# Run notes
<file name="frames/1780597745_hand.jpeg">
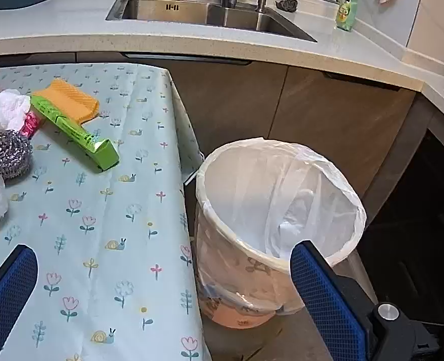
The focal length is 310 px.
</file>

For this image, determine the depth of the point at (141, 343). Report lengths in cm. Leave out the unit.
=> 22.9
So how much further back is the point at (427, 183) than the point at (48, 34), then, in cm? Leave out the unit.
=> 31.1
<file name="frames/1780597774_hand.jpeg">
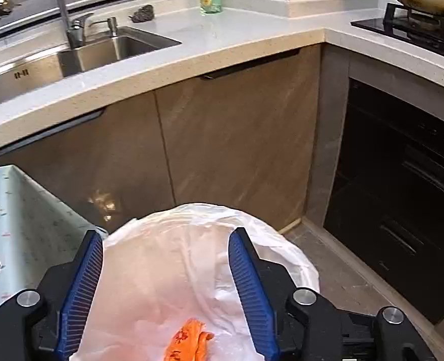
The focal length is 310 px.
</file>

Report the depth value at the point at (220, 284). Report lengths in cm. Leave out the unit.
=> 42.2
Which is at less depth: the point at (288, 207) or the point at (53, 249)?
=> point at (53, 249)
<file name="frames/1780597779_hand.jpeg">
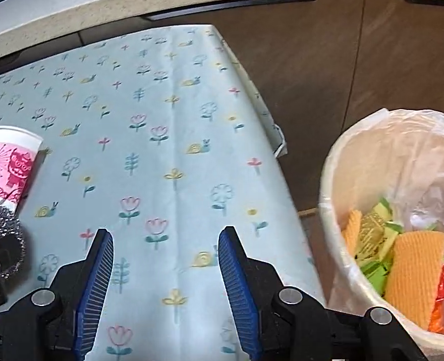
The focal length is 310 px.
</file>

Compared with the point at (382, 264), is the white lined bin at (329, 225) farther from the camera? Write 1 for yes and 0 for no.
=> 0
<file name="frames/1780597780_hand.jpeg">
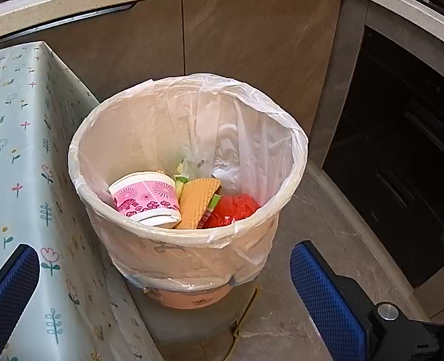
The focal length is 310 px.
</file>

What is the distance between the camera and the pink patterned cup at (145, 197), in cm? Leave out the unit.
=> 36.7
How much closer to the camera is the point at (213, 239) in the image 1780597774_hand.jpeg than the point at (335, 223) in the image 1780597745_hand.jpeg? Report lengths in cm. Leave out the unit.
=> 10.7
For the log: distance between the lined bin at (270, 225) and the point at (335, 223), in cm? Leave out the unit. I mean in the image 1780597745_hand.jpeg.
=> 14.1
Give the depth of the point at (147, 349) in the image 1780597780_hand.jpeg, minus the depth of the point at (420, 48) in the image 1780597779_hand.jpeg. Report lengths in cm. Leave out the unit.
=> -26.0
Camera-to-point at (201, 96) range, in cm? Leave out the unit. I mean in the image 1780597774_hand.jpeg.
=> 64.9
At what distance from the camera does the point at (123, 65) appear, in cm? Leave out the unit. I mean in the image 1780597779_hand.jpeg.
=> 35.8
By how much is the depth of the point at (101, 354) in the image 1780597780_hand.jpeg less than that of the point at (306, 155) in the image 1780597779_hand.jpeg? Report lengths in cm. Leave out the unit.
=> 56.7
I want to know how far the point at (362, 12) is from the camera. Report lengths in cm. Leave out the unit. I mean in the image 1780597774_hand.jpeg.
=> 94.5
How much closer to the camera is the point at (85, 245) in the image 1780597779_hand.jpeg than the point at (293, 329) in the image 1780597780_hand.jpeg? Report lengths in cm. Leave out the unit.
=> 65.9
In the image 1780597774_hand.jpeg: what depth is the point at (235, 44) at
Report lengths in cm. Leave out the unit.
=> 61.9
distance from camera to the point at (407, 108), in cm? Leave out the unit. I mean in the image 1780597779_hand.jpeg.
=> 70.6
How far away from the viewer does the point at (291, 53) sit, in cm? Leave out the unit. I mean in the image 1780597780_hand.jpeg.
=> 83.2
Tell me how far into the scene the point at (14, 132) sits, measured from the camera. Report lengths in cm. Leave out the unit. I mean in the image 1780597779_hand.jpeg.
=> 23.5
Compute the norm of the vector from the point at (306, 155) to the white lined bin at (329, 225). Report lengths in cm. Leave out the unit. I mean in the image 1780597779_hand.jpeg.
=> 56.0
